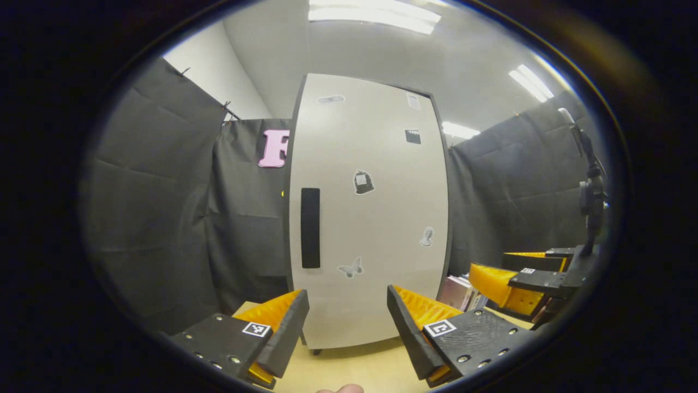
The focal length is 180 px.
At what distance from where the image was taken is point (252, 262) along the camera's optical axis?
0.903 m

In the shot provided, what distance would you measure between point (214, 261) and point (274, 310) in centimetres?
112.8

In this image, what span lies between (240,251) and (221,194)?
0.436m

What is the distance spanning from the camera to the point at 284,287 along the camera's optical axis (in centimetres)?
93.0

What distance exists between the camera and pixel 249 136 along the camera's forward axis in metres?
1.072

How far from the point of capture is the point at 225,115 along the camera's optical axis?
1.024m

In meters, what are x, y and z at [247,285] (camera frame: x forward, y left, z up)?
(0.863, 0.642, -0.634)

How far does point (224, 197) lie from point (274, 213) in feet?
1.202

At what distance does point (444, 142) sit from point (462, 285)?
681 millimetres

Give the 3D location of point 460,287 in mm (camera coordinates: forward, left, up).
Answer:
(566, -509, -449)

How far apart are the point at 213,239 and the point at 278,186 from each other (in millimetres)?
604

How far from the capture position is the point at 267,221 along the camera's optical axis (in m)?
0.990

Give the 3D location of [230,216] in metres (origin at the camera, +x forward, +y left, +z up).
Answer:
(0.916, 0.735, -0.127)

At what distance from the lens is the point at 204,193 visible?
84.7 centimetres

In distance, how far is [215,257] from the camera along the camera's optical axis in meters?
0.820

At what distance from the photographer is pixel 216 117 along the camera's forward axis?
2.995 ft

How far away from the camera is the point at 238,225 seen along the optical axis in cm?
92.2

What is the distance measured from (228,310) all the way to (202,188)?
96.9 cm
